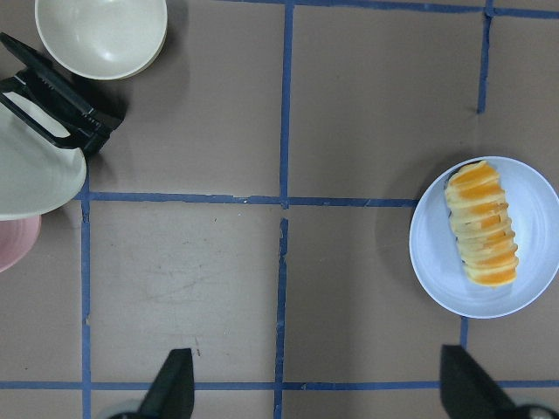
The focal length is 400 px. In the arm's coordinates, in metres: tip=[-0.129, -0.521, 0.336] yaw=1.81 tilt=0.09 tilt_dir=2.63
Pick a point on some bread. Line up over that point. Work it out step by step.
Bread: pixel (474, 194)
Spot straight below the gripper: (277, 244)
Error right in the image: about 0.227 m
Error up in the image: about 0.059 m
Image right, in the arm's axes = (cos(yaw), sin(yaw)) = (cos(1.81), sin(1.81)) = (-0.237, 0.972)
Image up, in the arm's axes = (-sin(yaw), cos(yaw)) = (-0.972, -0.237)
Move = error right * image right + error up * image up = 0.227 * (-0.237, 0.972) + 0.059 * (-0.972, -0.237) = (-0.111, 0.207) m
Goal = tip + move = (-0.129, -0.521) + (-0.111, 0.207) = (-0.240, -0.314) m
Distance to move = sqrt((-0.111)^2 + 0.207^2) = 0.235 m
Lined up already (within 0.02 m)? 0.235 >= 0.02, so no
